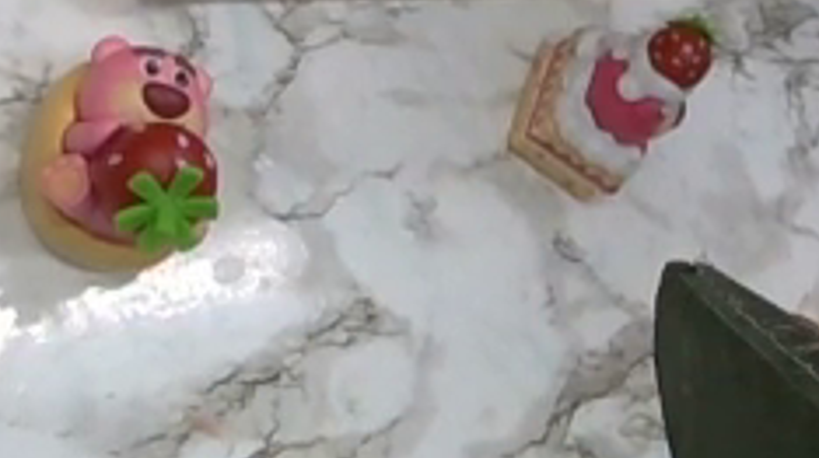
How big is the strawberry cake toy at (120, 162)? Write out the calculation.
Real size ≈ 6.3 cm
Opposite edges: (120, 40), (120, 270)
Apparent size = 270 - 40 = 230 px
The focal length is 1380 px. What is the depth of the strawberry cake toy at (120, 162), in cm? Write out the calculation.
Distance from the camera = focal length · real size / apparent size = 1380 · 6.3 / 230 = 37.8 cm
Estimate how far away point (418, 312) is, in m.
0.437
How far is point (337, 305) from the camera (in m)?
0.423
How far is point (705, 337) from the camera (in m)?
0.130
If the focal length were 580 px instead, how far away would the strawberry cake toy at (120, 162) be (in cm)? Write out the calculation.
Distance from the camera = focal length · real size / apparent size = 580 · 6.3 / 230 = 15.9 cm
